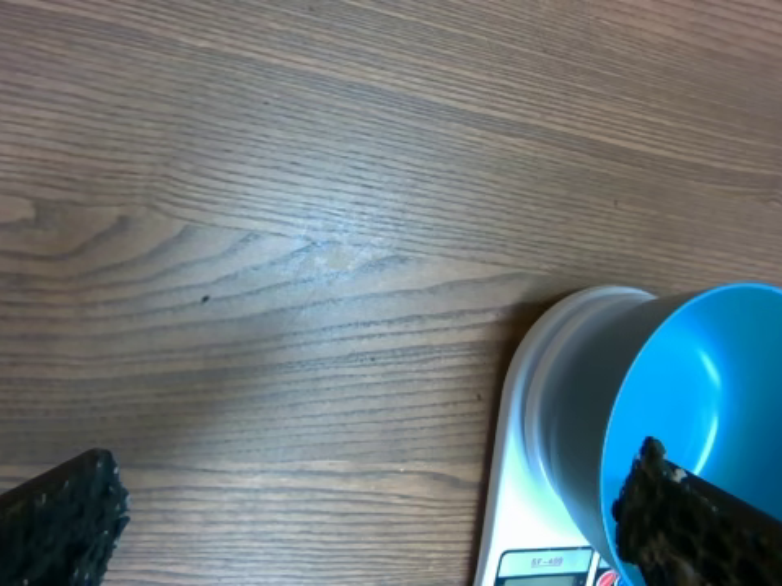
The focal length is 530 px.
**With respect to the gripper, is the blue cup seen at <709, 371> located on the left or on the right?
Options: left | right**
right

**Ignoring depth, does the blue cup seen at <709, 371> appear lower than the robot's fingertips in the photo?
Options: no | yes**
no

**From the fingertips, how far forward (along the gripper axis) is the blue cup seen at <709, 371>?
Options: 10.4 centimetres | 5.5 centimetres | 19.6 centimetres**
19.6 centimetres

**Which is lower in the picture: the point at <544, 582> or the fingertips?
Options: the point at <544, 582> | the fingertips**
the point at <544, 582>

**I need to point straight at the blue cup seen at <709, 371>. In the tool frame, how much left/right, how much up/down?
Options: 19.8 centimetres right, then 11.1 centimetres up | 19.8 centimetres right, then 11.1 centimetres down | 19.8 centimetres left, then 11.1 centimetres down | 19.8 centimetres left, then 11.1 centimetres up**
19.8 centimetres right, then 11.1 centimetres down

